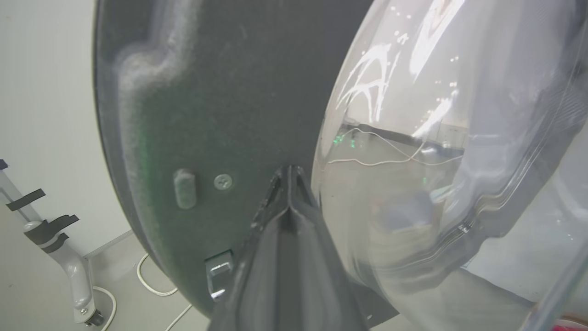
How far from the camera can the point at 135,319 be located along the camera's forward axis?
602 millimetres

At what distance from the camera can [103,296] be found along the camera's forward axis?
27.09 inches

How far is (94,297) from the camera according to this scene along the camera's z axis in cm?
69.2

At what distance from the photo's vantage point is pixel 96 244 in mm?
802

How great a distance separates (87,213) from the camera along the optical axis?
0.771 metres

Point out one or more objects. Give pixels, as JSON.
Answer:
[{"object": "glass bowl", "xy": [436, 138]}, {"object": "washing machine door", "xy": [206, 115]}]

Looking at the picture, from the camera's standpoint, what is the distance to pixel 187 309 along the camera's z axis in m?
0.611

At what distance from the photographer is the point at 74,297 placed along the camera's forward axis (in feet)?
2.139

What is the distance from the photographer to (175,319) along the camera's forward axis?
23.04 inches
